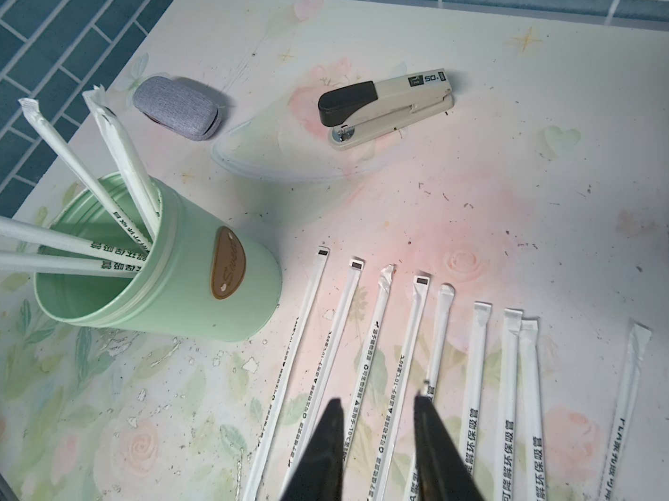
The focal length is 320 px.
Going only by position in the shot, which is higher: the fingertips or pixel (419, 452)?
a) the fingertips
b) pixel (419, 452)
a)

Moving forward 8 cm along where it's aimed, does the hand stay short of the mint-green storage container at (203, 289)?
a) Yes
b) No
a)

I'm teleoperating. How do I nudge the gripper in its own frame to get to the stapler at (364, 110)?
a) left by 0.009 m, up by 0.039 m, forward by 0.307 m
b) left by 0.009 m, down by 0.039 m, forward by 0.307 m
a)

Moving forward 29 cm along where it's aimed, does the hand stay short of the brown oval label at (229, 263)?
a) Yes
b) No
b)

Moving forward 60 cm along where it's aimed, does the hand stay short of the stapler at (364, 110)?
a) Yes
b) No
b)

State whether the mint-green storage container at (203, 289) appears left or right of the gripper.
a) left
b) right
a)

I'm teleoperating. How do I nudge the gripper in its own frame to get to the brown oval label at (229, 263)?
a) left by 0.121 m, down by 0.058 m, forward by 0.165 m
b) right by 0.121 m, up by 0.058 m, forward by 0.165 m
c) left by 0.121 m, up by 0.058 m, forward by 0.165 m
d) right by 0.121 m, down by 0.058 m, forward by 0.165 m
a)

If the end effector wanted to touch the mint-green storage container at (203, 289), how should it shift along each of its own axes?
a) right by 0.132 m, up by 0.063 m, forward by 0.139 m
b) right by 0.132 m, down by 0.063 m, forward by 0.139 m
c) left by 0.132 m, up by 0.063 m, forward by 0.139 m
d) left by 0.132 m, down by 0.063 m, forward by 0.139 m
d)

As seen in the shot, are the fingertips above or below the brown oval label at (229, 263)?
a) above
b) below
b)

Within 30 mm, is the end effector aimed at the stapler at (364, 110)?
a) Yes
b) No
b)

